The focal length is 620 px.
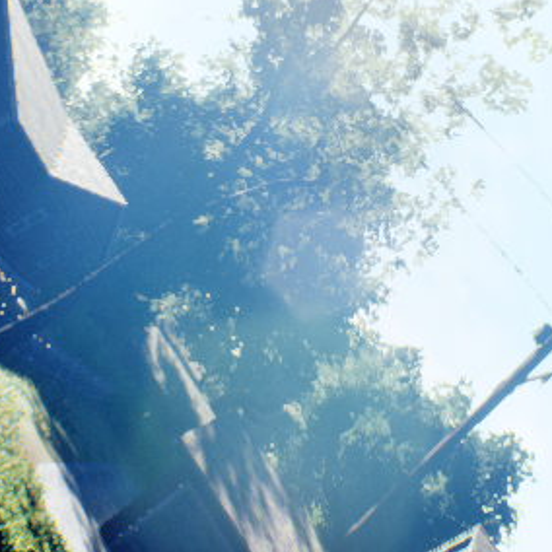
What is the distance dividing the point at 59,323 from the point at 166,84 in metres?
17.7

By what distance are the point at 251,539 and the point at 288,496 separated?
573 cm

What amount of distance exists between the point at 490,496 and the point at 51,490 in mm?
54914

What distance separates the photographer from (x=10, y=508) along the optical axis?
613 inches

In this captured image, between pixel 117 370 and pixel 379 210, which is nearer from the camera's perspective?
pixel 379 210

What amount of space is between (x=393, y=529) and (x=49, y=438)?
38.0 meters

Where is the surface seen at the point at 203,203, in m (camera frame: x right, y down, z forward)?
(-2.24, -2.48, 20.18)

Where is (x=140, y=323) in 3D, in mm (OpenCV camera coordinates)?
(-9718, 2926, 49532)

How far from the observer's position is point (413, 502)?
53000mm

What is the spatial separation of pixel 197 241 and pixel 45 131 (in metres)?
22.2

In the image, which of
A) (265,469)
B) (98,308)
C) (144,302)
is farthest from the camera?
(144,302)

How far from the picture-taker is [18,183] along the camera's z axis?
2555 cm

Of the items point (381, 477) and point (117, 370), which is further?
point (381, 477)

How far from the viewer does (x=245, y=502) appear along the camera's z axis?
23.6 metres

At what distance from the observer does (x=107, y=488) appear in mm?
28792

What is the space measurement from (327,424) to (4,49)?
46.8 m

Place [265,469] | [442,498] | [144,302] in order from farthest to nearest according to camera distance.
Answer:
[442,498] > [144,302] > [265,469]

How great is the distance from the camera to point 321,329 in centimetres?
5472

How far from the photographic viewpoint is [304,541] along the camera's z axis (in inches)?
1028

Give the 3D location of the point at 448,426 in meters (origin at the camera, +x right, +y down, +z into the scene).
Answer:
(17.78, 14.52, 65.75)

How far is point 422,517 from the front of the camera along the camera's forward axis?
182 feet

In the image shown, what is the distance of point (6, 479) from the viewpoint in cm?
1656

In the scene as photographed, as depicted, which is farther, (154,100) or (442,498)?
(442,498)
